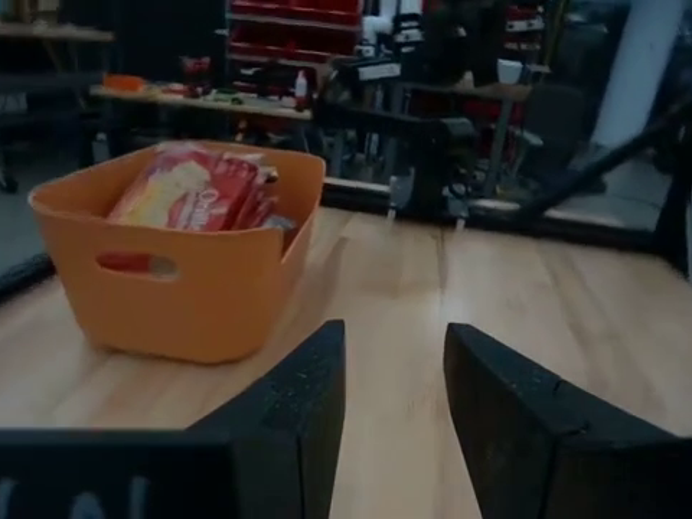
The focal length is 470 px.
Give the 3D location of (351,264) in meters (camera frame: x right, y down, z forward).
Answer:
(0.007, 0.006, 0.560)

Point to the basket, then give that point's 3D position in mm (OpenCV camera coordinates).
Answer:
(185, 251), at (-106, -5, 311)

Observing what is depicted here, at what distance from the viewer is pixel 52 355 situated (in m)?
0.363

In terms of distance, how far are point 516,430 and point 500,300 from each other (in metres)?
0.457

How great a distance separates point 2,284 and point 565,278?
603 millimetres

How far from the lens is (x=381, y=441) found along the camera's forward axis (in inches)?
11.92

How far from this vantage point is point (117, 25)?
384.0cm

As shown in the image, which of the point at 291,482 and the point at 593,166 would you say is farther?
the point at 593,166

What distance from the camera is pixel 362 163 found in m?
3.288

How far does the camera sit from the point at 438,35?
1.773 feet

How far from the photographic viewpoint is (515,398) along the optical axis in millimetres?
69

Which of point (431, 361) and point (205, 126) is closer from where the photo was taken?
point (431, 361)

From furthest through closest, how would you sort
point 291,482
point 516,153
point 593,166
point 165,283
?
point 516,153
point 593,166
point 165,283
point 291,482

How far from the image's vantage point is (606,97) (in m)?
3.785

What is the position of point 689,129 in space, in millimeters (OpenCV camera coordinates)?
(462, -175, 609)

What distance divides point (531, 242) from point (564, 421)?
667 mm

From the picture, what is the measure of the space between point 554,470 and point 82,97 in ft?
13.482

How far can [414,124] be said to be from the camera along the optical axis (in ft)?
2.156
